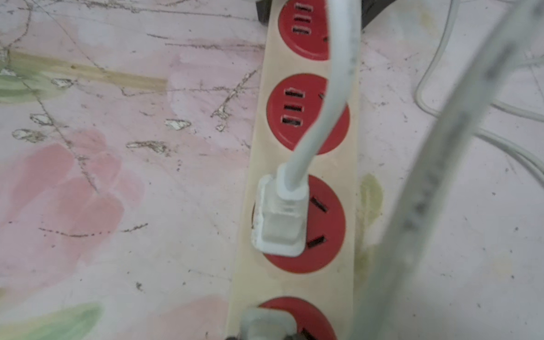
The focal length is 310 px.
Judging from the image, how far is the spot at pixel 129,298 from the spot at pixel 517,182?
A: 15.4 inches
B: 8.2 inches
Answer:
B
Please report how much more distance separates the camera from the spot at pixel 517,182 than from the spot at pixel 65,185.
A: 0.3 inches
B: 0.6 inches
C: 1.2 inches
D: 2.4 inches
Answer:
C
Which would the camera see as farther away: the spot at pixel 99,204 or the spot at pixel 332,320?
A: the spot at pixel 332,320
B: the spot at pixel 99,204
Answer:
B
Estimate the distance from the camera to the spot at pixel 129,298.
A: 5.3 inches
B: 10.4 inches
Answer:
A
So is the spot at pixel 365,117 further from the camera than 4.7 inches, would you say?
A: No
B: Yes
Answer:
B
Range to the spot at pixel 100,315?
A: 5.2 inches
B: 8.6 inches
C: 3.1 inches
D: 14.2 inches
Answer:
A
